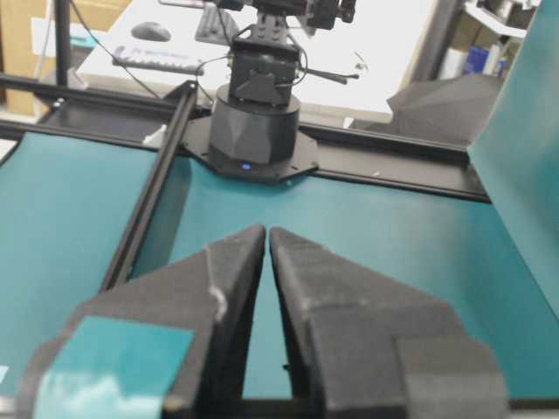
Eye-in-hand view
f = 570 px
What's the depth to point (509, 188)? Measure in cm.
roughly 77.5 cm
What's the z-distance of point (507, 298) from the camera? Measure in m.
roughly 0.663 m
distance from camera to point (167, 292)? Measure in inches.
roughly 4.0 in
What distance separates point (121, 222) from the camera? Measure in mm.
roughly 649 mm
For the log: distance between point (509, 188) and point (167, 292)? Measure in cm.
roughly 75.4 cm
